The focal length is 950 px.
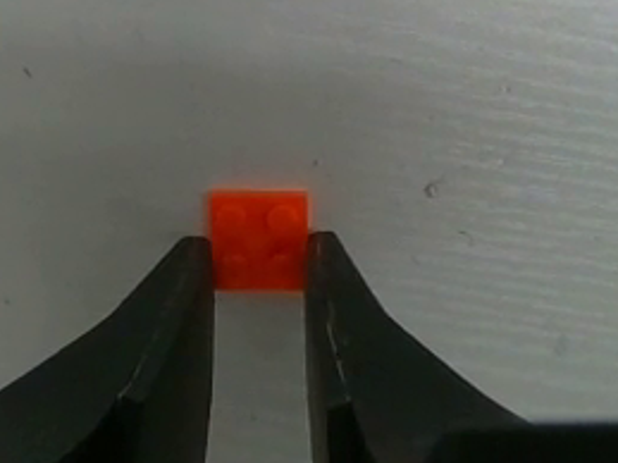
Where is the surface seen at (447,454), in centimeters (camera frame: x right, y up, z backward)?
(0.5, -0.8, -3.5)

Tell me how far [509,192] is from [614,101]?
21 millimetres

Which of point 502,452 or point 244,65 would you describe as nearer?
point 502,452

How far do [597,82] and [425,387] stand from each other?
0.076 m

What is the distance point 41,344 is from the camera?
6.30 inches

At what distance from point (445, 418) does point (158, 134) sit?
3.33 inches

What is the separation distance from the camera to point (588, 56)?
144mm

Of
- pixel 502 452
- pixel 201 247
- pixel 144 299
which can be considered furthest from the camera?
pixel 201 247

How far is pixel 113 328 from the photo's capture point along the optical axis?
10.4 centimetres

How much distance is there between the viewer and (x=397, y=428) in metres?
0.077

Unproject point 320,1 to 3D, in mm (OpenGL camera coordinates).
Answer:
(2, 36, -144)

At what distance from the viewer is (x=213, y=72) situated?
14.7 centimetres

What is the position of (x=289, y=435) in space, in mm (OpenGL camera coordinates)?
(-3, -34, -162)

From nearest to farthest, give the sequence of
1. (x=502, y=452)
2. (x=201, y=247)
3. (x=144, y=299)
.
(x=502, y=452) → (x=144, y=299) → (x=201, y=247)

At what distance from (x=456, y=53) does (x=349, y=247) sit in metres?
0.035

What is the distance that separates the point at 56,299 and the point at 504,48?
0.273 feet

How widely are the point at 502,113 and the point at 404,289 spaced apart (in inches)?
1.27

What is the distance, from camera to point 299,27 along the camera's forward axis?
145mm

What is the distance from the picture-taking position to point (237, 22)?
5.72 inches

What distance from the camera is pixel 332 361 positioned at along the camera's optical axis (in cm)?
9.5

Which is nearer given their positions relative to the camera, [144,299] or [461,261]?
[144,299]

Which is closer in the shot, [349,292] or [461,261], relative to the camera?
[349,292]

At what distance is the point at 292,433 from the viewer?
162mm
